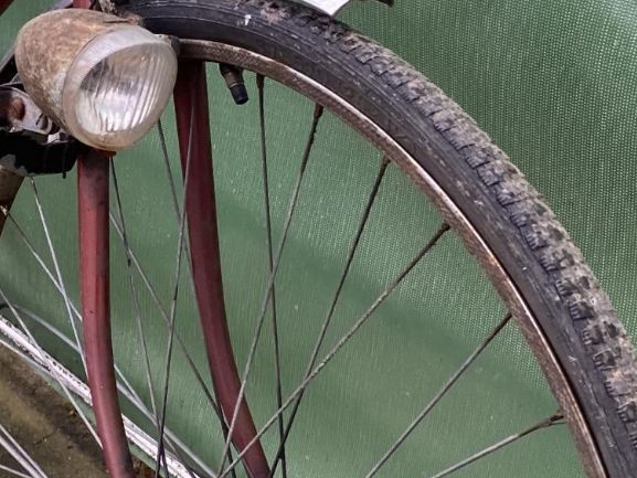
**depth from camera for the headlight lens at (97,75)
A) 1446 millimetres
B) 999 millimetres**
B) 999 millimetres

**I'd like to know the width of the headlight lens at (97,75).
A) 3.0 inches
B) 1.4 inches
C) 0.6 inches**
A) 3.0 inches

